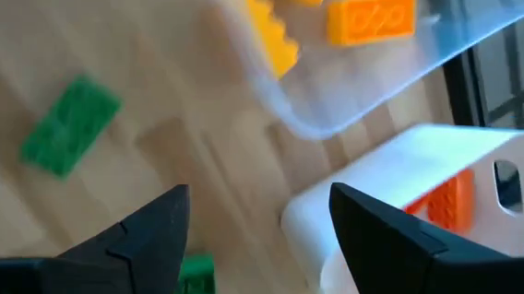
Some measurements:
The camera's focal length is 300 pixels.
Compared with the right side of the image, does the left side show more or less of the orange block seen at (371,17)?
less
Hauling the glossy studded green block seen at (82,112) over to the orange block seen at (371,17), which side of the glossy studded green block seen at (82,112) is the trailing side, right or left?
left
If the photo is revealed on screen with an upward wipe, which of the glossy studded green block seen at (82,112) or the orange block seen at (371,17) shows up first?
the glossy studded green block
